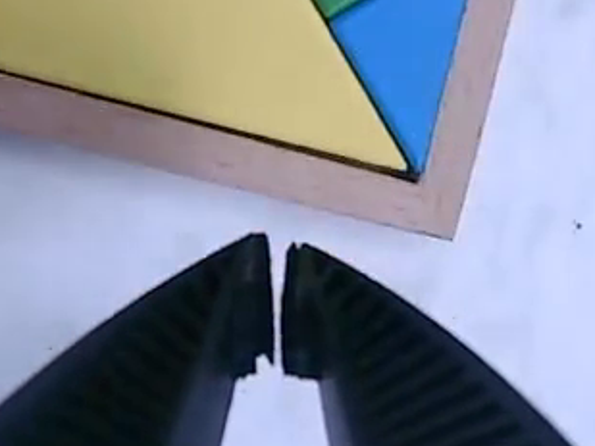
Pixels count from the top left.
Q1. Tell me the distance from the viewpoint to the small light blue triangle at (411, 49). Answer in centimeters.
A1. 17.2

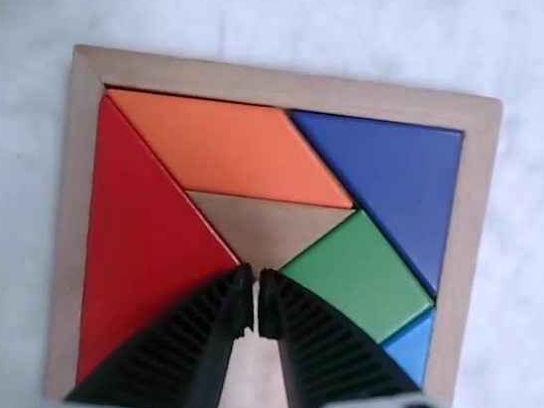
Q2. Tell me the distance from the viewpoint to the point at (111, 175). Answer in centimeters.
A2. 12.6

